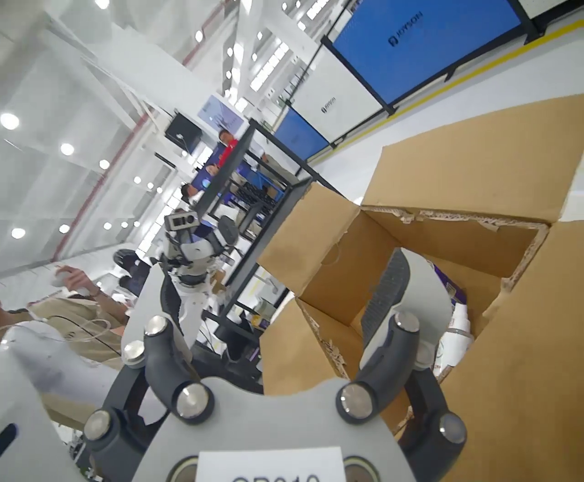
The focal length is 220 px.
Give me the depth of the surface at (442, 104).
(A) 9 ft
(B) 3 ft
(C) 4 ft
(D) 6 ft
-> D
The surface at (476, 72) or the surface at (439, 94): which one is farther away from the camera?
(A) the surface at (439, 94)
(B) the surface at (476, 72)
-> A
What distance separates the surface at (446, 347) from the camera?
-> 1 ft
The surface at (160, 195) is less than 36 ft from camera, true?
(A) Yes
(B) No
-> A
